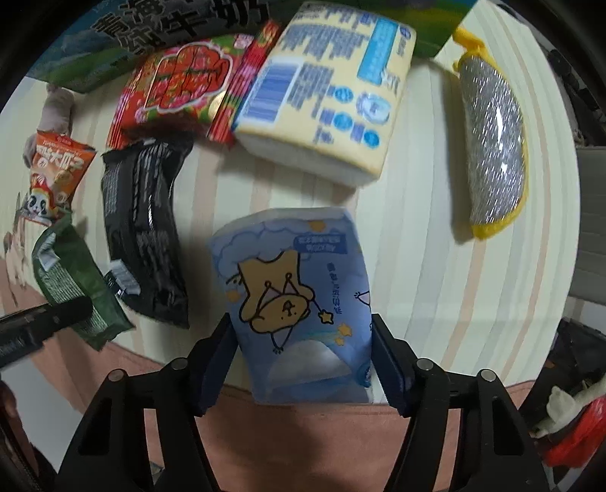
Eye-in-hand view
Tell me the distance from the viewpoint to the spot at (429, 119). About 14.0 cm
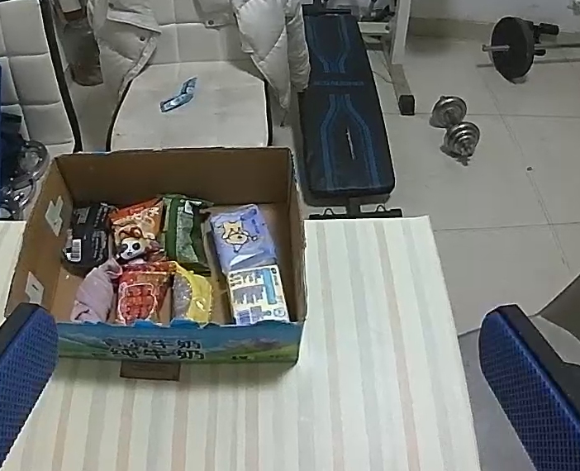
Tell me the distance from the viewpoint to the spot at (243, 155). About 66.1 cm
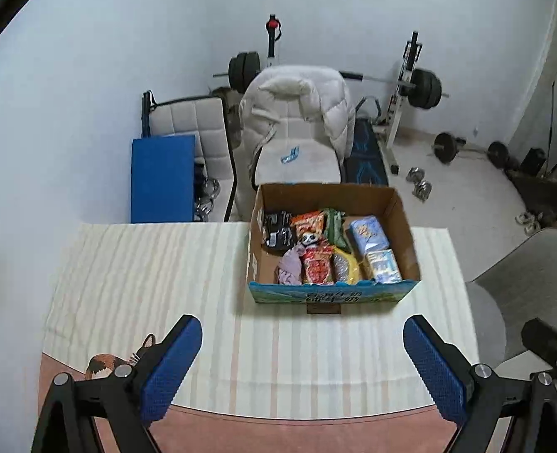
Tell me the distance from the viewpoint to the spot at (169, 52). About 103.4 cm
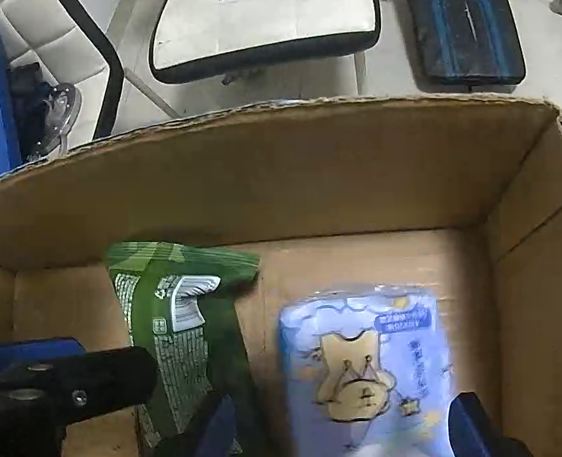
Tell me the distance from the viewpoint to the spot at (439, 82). About 95.8 cm
